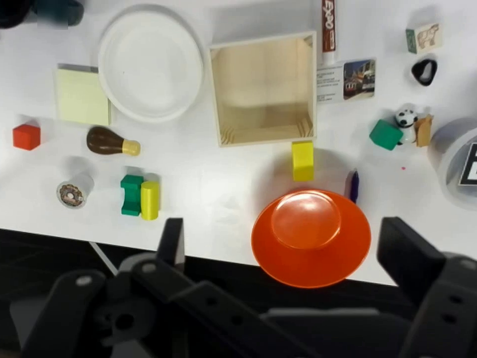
> Printed on a clear overhead transparency and flipped over, which side of the yellow block @ (149,185) would the green block @ (385,135) show up on, right or left?
left
> Would it be wrong to say the green block @ (385,135) is in the left half of the picture?
yes
> Which side edge of the image is the yellow block @ (149,185) not close to, right or left?
right
